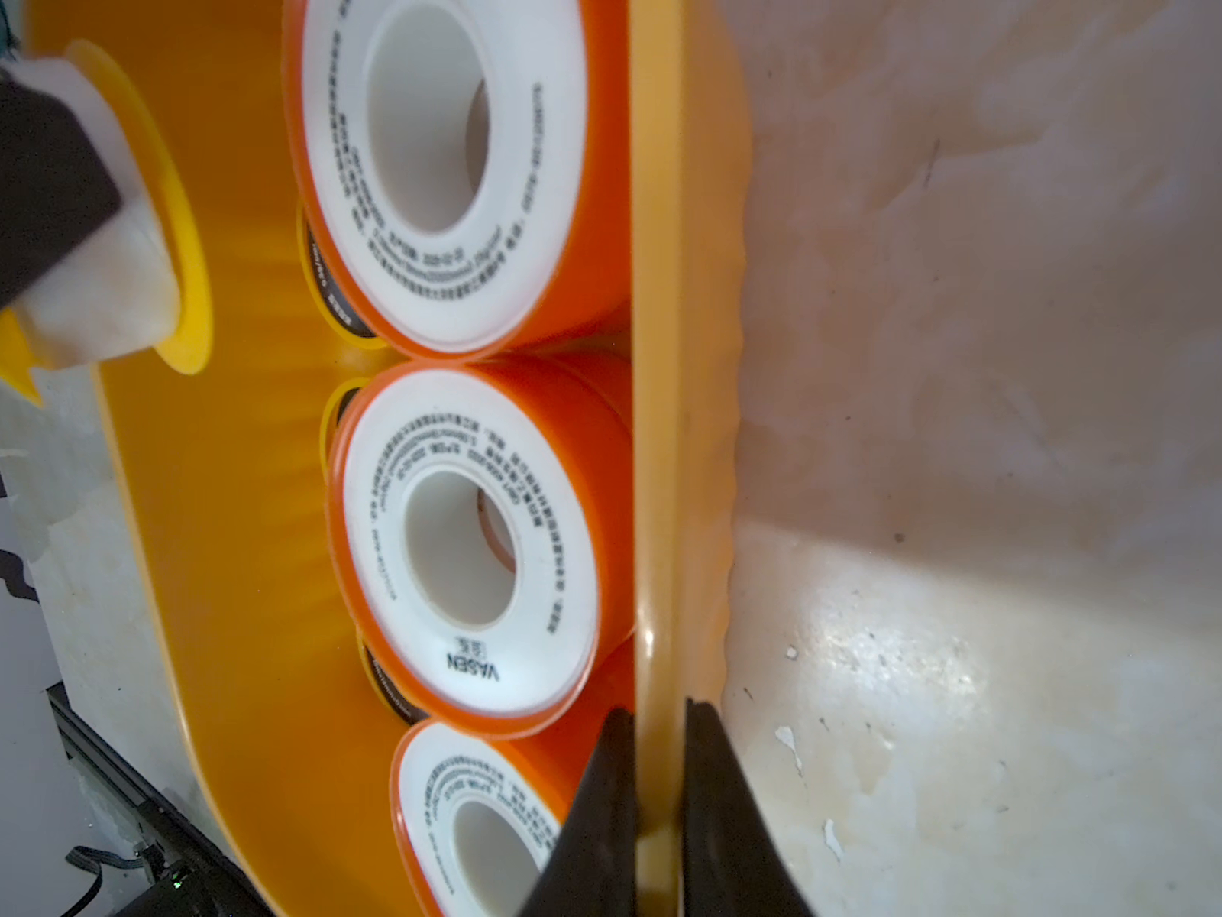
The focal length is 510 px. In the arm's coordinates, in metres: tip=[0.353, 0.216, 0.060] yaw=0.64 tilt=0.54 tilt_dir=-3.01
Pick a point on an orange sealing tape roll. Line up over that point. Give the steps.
Orange sealing tape roll: pixel (480, 460)
Spot straight below the gripper: (746, 620)
Offset right in the image ≈ -0.040 m
Offset up in the image ≈ 0.046 m
Image right, in the arm's axes = (cos(yaw), sin(yaw)) = (cos(0.64), sin(0.64)) = (0.802, 0.597)
Image up, in the arm's axes = (-sin(yaw), cos(yaw)) = (-0.597, 0.802)
Move = offset right · image right + offset up · image up = -0.040 · (0.802, 0.597) + 0.046 · (-0.597, 0.802) = (-0.060, 0.013) m
Target = tip + move = (0.353, 0.216) + (-0.060, 0.013) = (0.293, 0.229) m
Length of the move = √((-0.060)² + 0.013²) = 0.061 m
Lined up before the move (within 0.02 m)? 0.061 ≥ 0.02, so no
